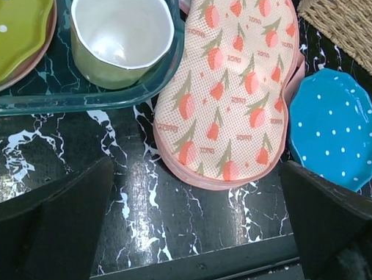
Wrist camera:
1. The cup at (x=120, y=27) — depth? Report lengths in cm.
The cup at (x=120, y=27) sits about 30.4 cm away.
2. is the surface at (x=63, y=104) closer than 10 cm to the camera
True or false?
False.
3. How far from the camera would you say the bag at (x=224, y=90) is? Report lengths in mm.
The bag at (x=224, y=90) sits about 346 mm away.
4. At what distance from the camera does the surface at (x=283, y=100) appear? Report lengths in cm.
The depth is 39.1 cm.
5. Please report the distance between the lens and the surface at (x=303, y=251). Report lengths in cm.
10.8 cm, roughly.
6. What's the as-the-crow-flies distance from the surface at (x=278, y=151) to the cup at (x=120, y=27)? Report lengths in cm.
It comes to 24.5 cm.
